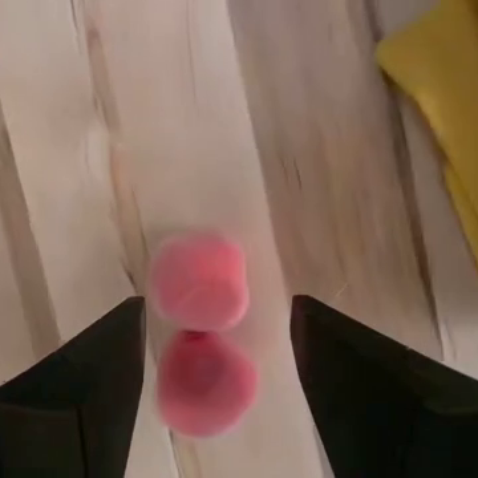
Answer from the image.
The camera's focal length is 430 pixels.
What horizontal-and-vertical displacement aligns the gripper with the yellow cloth at (442, 60) (centimetres)?
=> Right: 6.0cm / up: 6.1cm
